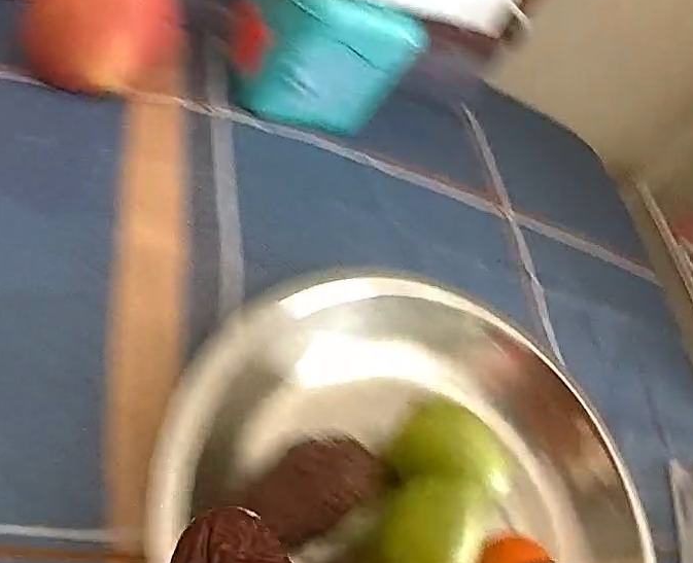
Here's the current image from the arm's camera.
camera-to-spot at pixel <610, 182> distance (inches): 22
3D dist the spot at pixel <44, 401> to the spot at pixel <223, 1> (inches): 11
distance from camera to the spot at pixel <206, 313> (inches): 9
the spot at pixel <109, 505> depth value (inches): 7
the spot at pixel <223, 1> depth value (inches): 14
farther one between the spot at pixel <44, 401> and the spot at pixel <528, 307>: spot at pixel <528, 307>
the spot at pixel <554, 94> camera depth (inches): 22
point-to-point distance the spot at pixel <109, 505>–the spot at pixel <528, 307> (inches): 10
